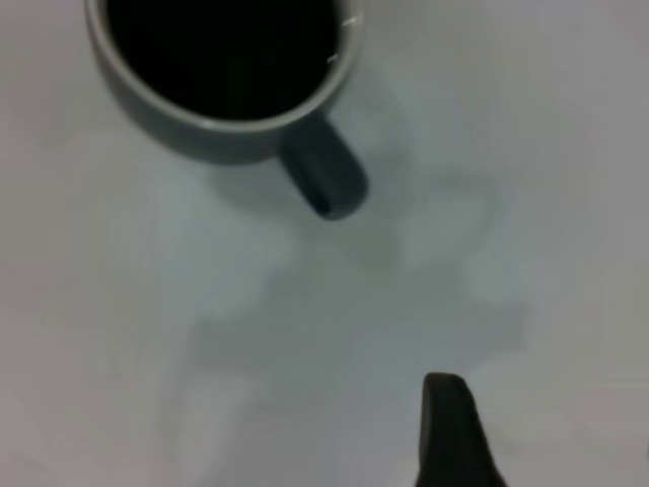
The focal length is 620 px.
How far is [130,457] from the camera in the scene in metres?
0.280

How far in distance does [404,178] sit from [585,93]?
0.350 feet

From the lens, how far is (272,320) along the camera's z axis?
0.949ft

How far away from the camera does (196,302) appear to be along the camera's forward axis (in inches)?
11.08

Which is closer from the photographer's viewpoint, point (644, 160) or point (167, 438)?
point (167, 438)

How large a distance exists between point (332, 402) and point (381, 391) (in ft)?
0.083

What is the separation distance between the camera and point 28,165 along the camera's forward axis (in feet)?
0.866

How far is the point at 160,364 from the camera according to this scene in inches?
11.02

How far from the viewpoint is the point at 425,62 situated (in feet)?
0.981

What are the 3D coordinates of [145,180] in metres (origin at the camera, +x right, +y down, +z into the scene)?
(-0.077, -0.030, 0.274)

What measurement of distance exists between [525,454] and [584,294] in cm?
8.8

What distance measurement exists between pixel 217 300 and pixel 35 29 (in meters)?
0.139

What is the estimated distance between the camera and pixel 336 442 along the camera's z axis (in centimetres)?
29.9

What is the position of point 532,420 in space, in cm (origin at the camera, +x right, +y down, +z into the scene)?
(11.0, 8.9, 32.1)

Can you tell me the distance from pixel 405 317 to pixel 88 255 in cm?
14.9

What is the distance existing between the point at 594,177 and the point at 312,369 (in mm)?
175

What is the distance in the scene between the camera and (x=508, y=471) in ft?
1.049

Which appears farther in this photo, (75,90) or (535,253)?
(535,253)

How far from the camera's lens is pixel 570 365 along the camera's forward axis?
0.323 m

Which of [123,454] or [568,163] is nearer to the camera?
[123,454]

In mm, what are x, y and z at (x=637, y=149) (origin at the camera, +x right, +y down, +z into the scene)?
(166, -52, 326)
